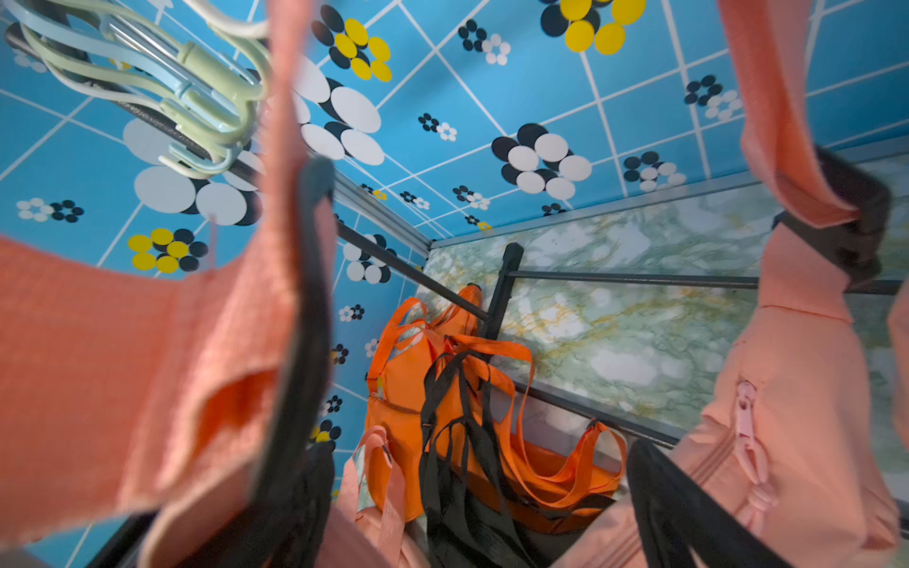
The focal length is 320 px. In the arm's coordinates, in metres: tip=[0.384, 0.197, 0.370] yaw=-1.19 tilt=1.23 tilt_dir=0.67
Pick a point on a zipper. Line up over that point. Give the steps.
Zipper: at (743, 429)
Spot straight below the gripper: (700, 521)
Offset right in the image ≈ 0.065 m
Offset up in the image ≈ 0.045 m
Image right, in the arm's axes = (cos(yaw), sin(yaw)) = (cos(-1.19), sin(-1.19)) = (0.372, -0.928)
Image up, in the arm's axes = (-sin(yaw), cos(yaw)) = (0.928, 0.372)
Move = offset right × image right + offset up × image up = 0.065 × (0.372, -0.928) + 0.045 × (0.928, 0.372) = (0.066, -0.044) m
Target = tip + move = (0.384, 0.197) + (0.066, -0.044) = (0.450, 0.153) m
Length of the move = √(0.066² + (-0.044)²) = 0.079 m
Already lined up (within 0.02 m)? 0.079 ≥ 0.02, so no
